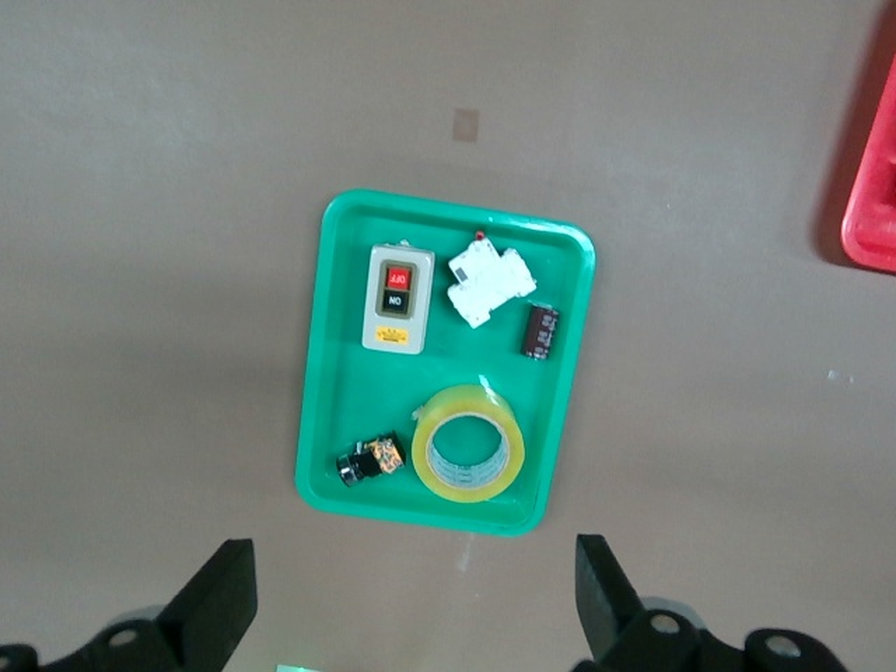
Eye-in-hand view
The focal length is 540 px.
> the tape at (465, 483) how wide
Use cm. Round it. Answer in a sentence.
A gripper closing on the tape at (465, 483) needs an opening of about 11 cm.
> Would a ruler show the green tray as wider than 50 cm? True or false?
false
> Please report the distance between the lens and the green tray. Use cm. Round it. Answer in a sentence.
Along the camera's viewing axis, the green tray is 57 cm out.
